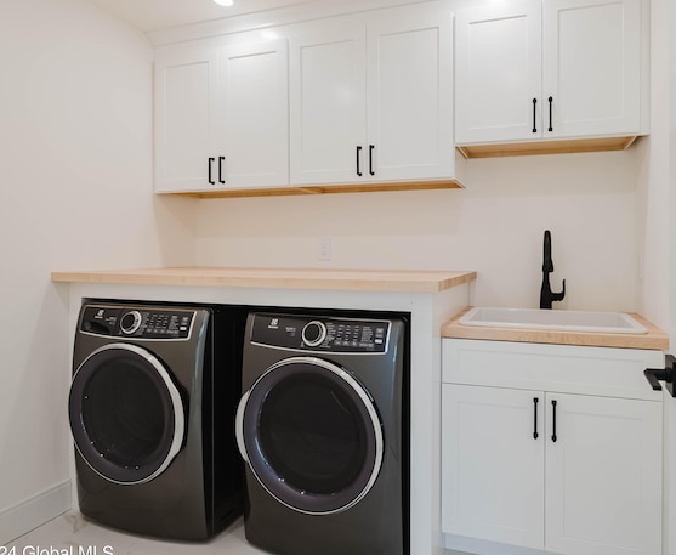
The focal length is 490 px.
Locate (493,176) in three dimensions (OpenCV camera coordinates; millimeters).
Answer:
(785, -509, 2415)

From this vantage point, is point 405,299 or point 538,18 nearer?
point 405,299

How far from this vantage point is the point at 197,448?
189cm

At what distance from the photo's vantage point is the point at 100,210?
2.41m

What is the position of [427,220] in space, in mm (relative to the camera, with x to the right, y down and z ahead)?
(476, -303, 2545)

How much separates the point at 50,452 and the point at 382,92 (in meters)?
2.19

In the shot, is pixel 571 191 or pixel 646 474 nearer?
pixel 646 474

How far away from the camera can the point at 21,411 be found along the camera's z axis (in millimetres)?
2069

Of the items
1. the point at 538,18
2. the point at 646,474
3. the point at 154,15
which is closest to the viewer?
the point at 646,474

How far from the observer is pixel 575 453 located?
1.67 m

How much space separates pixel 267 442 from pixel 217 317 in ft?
1.70

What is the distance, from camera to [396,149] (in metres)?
2.23

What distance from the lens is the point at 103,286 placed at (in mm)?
2158

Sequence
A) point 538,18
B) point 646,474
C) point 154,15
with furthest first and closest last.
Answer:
point 154,15 > point 538,18 > point 646,474

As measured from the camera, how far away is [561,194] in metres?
2.30

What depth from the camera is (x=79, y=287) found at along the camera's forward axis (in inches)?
87.7

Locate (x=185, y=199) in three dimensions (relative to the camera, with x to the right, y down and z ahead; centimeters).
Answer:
(-94, -48, 299)

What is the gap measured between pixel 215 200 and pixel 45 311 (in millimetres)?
1196

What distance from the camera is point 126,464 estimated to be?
2.00 metres

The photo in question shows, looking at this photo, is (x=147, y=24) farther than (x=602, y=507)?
Yes

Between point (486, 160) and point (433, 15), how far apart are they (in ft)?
2.39

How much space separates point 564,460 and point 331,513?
829 millimetres

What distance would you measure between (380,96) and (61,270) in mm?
1653
